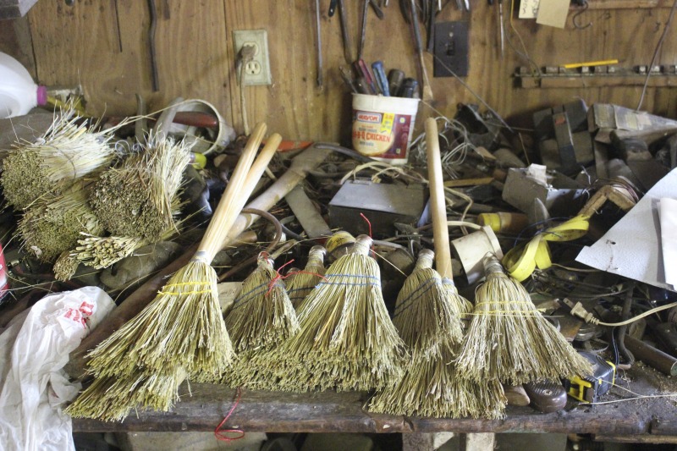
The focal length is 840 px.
So how long's the whisk broom @ <173, 371>?

Estimated 0.45m.

What's the minimum gripper opening that fits around the yellow tape?

About 0.06m across.

I'm about to grab the bucket @ <383, 126>. How wide is it?

The bucket @ <383, 126>: about 0.14m.

Give the depth of the yellow tape relative to the camera.

Its depth is about 1.42m.

What's the z-distance of the whisk broom @ <173, 371> from the camera?

It's about 1.17m away.

